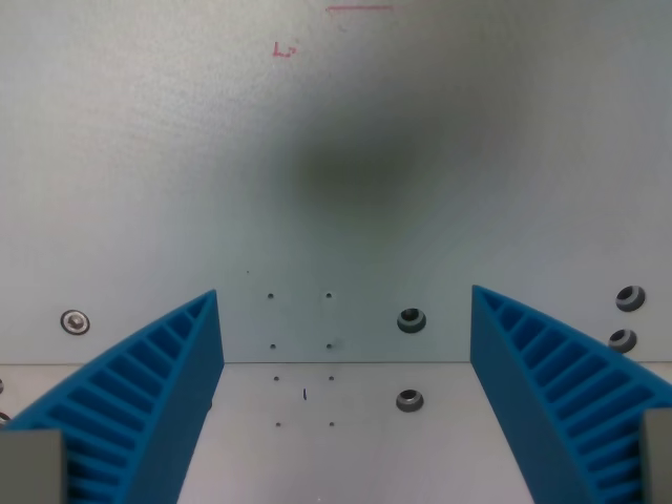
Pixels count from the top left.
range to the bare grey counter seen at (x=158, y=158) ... 36 centimetres.
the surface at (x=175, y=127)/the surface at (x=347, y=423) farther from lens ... The surface at (x=347, y=423).
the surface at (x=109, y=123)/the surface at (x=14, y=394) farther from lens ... The surface at (x=14, y=394).
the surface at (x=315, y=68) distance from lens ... 34 centimetres.
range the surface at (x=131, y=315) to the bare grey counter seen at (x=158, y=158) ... 10 centimetres.
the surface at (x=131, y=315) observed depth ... 39 centimetres.
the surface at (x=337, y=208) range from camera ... 37 centimetres.
